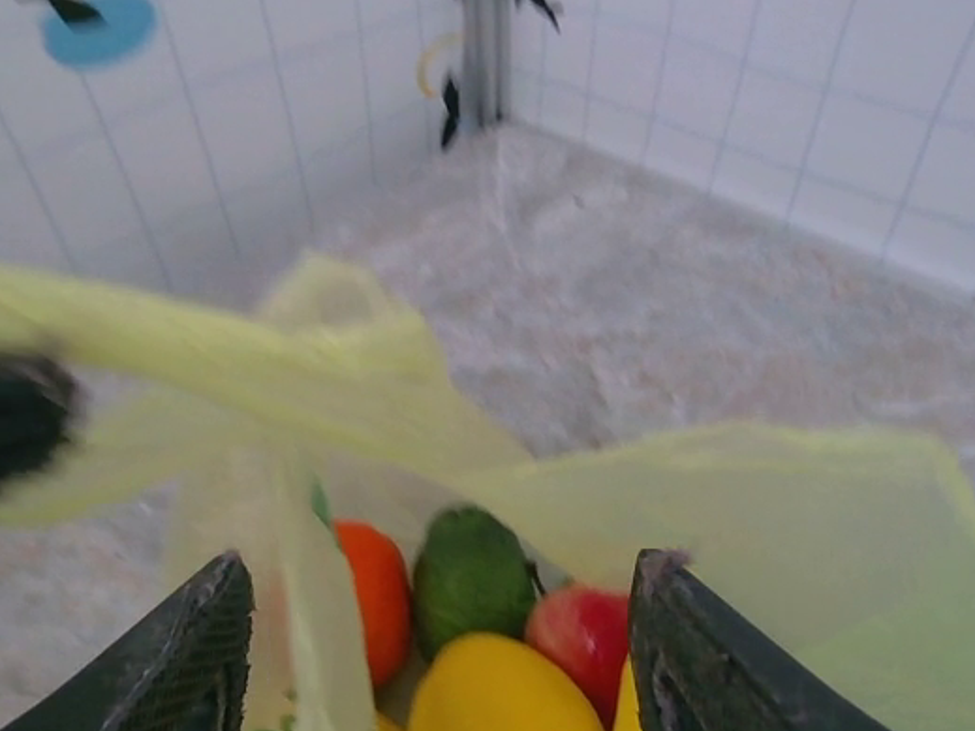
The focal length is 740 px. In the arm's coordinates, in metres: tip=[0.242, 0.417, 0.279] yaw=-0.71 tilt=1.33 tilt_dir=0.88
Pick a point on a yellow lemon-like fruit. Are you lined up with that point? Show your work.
Yellow lemon-like fruit: at (498, 709)
Going straight down, the gripper lands: below the image
Offset right in the image ~ 0.006 m
Offset up in the image ~ 0.057 m
Image right, in the arm's axes = (cos(yaw), sin(yaw)) = (cos(-0.71), sin(-0.71)) = (0.758, -0.652)
Image up, in the arm's axes = (-sin(yaw), cos(yaw)) = (0.652, 0.758)
Move = offset right * image right + offset up * image up = 0.006 * (0.758, -0.652) + 0.057 * (0.652, 0.758) = (0.042, 0.039) m
New position = tip + move = (0.242, 0.417) + (0.042, 0.039) = (0.284, 0.456) m
Length of the move = sqrt(0.042**2 + 0.039**2) = 0.057 m
Lined up (within 0.02 m)? 0.057 >= 0.02, so no
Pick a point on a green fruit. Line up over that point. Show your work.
Green fruit: at (474, 587)
Going straight down, the gripper lands: below the image
Offset right in the image ~ 0.000 m
Offset up in the image ~ 0.117 m
Image right, in the arm's axes = (cos(yaw), sin(yaw)) = (cos(-0.71), sin(-0.71)) = (0.758, -0.652)
Image up, in the arm's axes = (-sin(yaw), cos(yaw)) = (0.652, 0.758)
Move = offset right * image right + offset up * image up = 0.000 * (0.758, -0.652) + 0.117 * (0.652, 0.758) = (0.076, 0.089) m
New position = tip + move = (0.242, 0.417) + (0.076, 0.089) = (0.318, 0.506) m
Length of the move = sqrt(0.076**2 + 0.089**2) = 0.117 m
Lined up to begin with (within 0.02 m)? 0.117 >= 0.02, so no
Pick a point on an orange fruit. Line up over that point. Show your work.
Orange fruit: at (376, 562)
Going straight down, the gripper lands: below the image
Offset right in the image ~ -0.044 m
Offset up in the image ~ 0.135 m
Image right, in the arm's axes = (cos(yaw), sin(yaw)) = (cos(-0.71), sin(-0.71)) = (0.758, -0.652)
Image up, in the arm's axes = (-sin(yaw), cos(yaw)) = (0.652, 0.758)
Move = offset right * image right + offset up * image up = -0.044 * (0.758, -0.652) + 0.135 * (0.652, 0.758) = (0.055, 0.131) m
New position = tip + move = (0.242, 0.417) + (0.055, 0.131) = (0.297, 0.548) m
Length of the move = sqrt(0.055**2 + 0.131**2) = 0.142 m
Lined up to begin with (within 0.02 m)? 0.142 >= 0.02, so no
